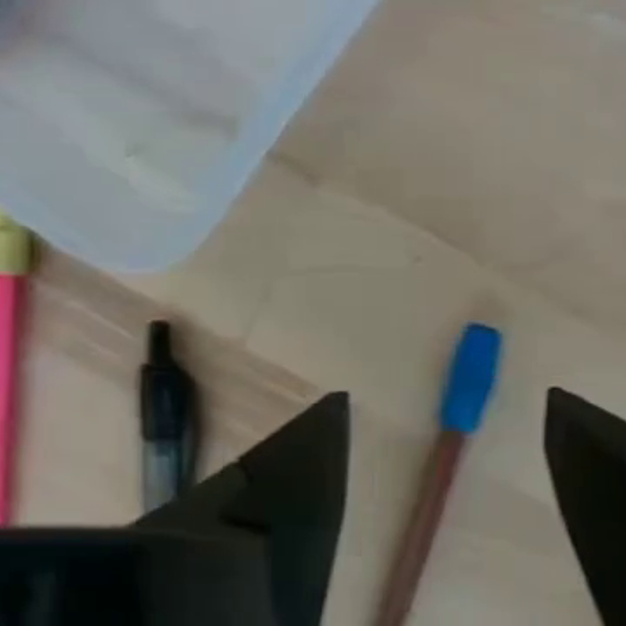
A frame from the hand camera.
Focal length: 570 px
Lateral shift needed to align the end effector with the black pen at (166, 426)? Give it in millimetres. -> 67 mm left
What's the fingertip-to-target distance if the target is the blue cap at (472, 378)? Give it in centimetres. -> 2.8 cm
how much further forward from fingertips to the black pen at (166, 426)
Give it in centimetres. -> 2.5 cm
